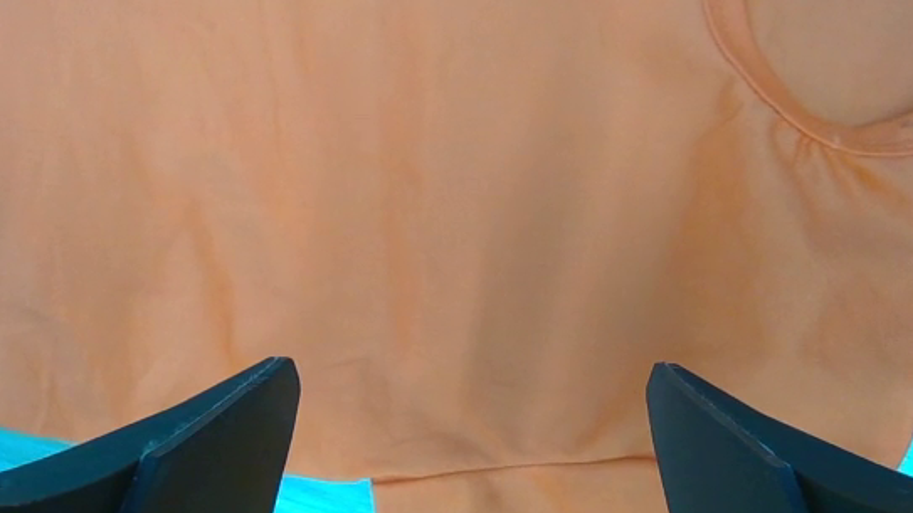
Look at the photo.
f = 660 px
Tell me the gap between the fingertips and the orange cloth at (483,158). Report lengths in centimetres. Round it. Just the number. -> 14
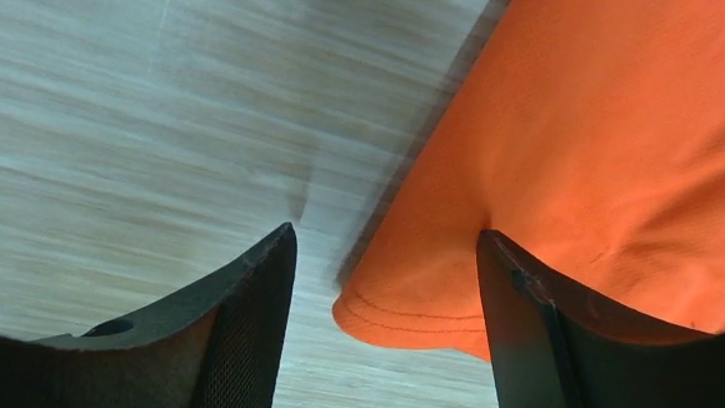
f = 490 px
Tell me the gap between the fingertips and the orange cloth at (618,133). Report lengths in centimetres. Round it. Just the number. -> 7
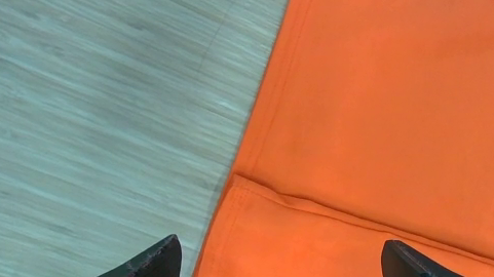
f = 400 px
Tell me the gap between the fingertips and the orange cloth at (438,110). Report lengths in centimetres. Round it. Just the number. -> 24
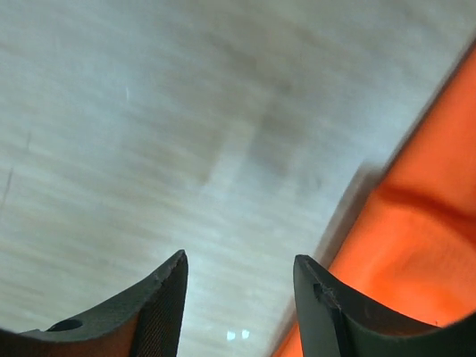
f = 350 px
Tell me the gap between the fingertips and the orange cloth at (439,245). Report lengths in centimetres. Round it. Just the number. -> 9
